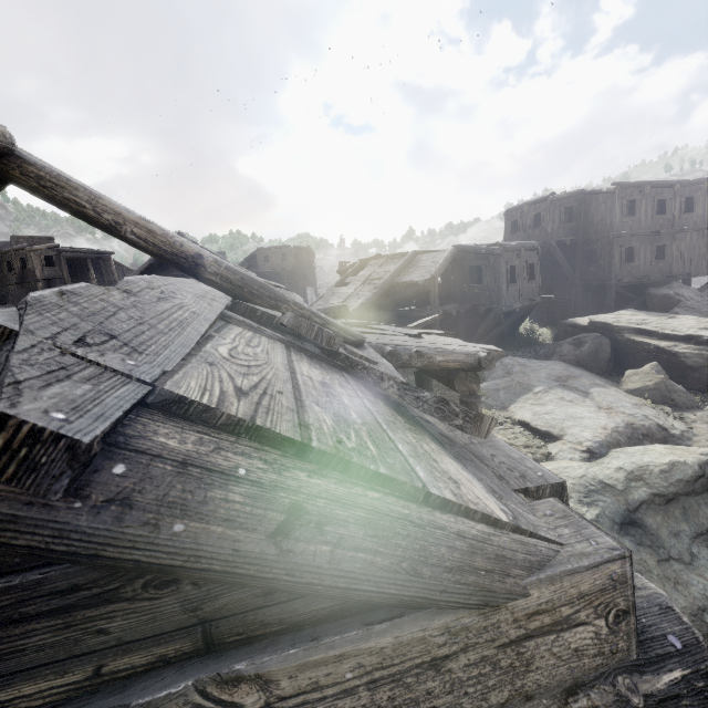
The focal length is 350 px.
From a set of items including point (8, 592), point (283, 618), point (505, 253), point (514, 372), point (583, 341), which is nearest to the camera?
point (8, 592)

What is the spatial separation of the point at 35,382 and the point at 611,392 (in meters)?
13.8

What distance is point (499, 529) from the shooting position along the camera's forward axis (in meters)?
1.26

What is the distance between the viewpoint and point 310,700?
1017mm

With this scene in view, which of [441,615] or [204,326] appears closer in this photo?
[441,615]

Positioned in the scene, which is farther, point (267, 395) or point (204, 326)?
point (204, 326)

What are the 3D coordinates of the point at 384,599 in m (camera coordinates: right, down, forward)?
(0.09, 0.71, 1.03)

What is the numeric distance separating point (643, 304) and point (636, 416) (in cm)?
1784

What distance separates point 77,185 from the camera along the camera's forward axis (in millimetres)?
4422

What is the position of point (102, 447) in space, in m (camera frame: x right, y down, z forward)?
(-0.56, 0.21, 0.79)

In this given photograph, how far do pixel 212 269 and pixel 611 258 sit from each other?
24.5 metres

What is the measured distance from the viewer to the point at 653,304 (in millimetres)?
20828

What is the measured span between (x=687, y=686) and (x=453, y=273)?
60.1 feet

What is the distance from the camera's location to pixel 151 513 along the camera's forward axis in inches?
31.2

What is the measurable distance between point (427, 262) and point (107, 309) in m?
18.3

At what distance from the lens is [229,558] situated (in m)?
0.85

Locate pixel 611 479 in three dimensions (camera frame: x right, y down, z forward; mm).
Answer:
(5148, 2513, 7086)

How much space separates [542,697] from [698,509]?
879 cm

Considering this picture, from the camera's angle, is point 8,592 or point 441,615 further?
point 441,615

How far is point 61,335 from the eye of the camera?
935mm

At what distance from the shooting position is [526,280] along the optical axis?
18609 mm

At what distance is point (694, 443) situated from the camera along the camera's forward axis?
352 inches

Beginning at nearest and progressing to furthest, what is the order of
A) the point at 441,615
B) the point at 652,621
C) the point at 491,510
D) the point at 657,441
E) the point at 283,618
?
the point at 283,618
the point at 441,615
the point at 491,510
the point at 652,621
the point at 657,441
